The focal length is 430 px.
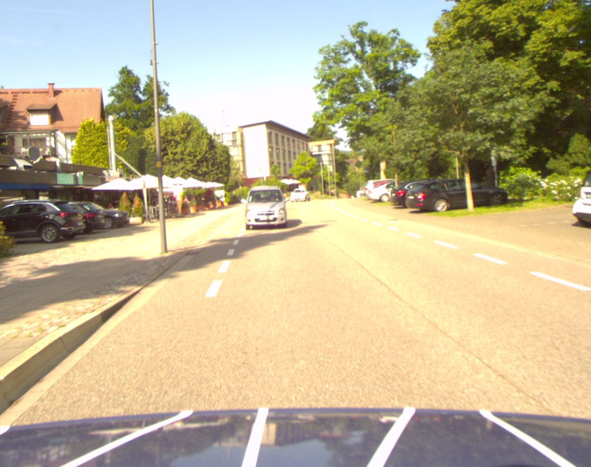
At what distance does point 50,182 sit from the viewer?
22.5m

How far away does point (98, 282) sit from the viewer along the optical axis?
27.2 feet

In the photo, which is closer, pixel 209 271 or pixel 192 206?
pixel 209 271

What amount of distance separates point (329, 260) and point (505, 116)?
10.4 m

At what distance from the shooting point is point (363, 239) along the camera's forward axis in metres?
13.1

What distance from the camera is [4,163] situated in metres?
23.3

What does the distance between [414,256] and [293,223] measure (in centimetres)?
995

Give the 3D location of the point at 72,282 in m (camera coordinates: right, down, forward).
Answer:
(-4.40, 0.95, 8.26)

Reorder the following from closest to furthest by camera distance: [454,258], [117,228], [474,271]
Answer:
[474,271]
[454,258]
[117,228]

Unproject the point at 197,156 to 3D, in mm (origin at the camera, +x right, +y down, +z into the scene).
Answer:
(-10589, -8136, 44400)

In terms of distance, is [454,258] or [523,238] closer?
[454,258]

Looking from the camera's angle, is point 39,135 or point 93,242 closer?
point 93,242

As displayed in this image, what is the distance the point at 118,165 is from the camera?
42.0 m

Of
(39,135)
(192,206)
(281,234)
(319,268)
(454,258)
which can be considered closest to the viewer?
(319,268)

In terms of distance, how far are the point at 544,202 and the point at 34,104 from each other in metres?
51.7

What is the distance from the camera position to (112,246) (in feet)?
46.3

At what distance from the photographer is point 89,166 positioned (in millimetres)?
34568

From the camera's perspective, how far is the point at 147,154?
43071mm

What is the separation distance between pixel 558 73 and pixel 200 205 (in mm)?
27042

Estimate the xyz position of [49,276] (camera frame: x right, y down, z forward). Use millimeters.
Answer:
(-5236, 898, 8861)

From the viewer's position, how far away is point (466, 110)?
17.4 meters

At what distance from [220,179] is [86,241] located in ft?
105

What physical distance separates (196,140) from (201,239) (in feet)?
106
